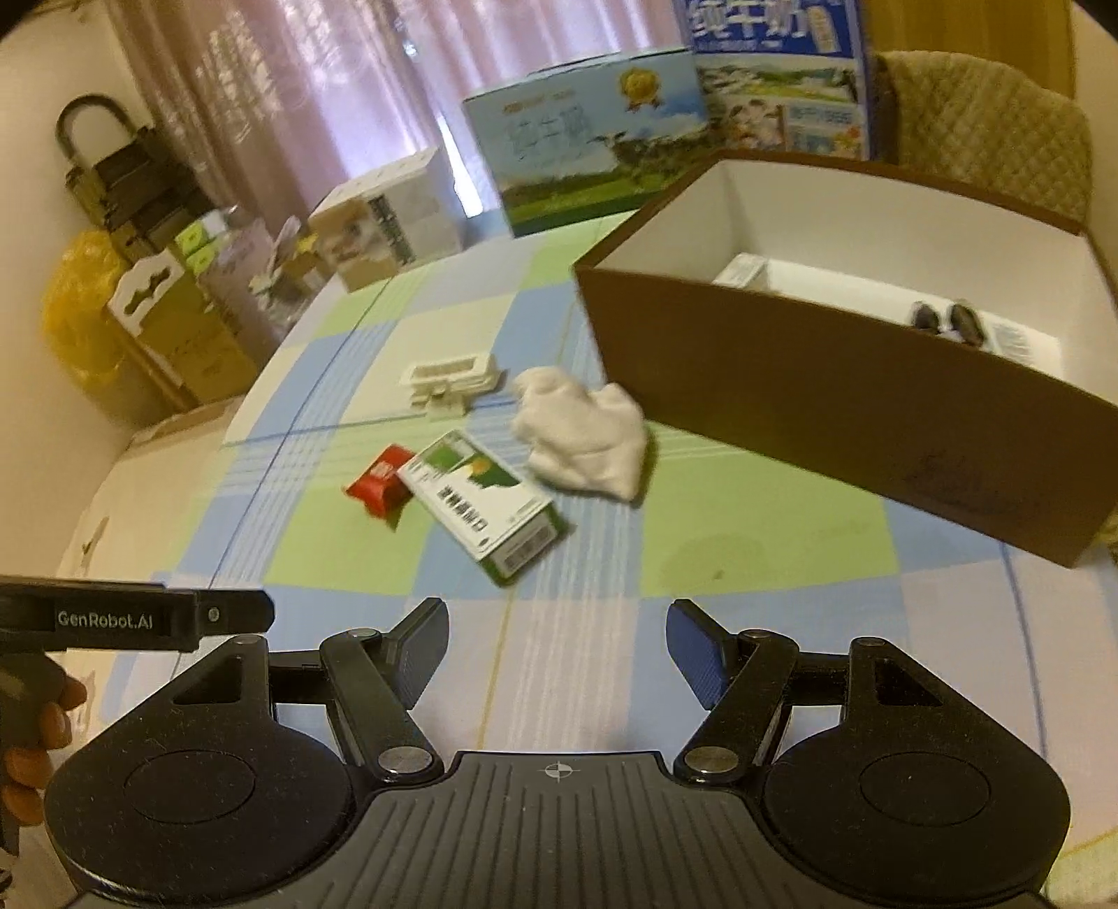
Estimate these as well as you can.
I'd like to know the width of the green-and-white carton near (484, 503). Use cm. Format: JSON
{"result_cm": 5.4}
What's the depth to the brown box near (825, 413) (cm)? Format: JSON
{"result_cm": 25.2}
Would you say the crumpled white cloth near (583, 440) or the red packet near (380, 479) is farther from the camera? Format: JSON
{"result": "red packet"}
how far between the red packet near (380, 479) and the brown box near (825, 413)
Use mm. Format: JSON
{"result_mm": 295}
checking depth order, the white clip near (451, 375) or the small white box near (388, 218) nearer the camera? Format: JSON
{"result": "white clip"}
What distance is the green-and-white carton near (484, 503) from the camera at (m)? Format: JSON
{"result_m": 0.309}
